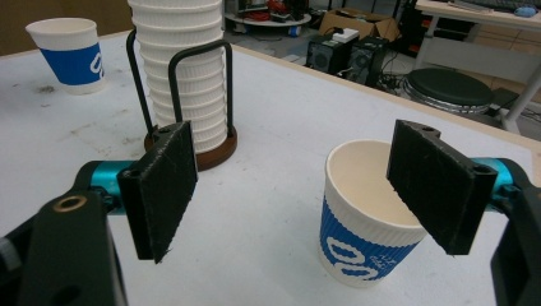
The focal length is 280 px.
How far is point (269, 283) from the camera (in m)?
0.21
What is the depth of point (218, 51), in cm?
25.9
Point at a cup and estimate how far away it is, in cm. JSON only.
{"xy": [373, 232], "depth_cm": 15.8}
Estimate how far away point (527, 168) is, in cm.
33.5
